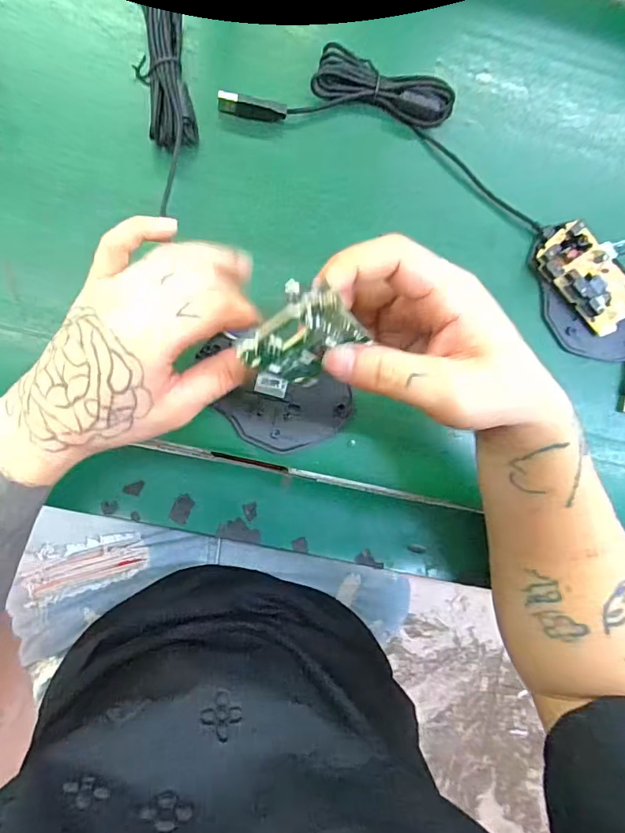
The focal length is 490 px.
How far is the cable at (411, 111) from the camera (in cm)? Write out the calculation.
Opposite edges: (218, 100), (545, 228)
Actual size ≈ 24.8 cm
Size in pixels = √((545 - 218)² + (228 - 100)²) = 351 px
Distance = focal length × actual size / size in pixels = 490 × 24.8 / 351 = 34.6 cm
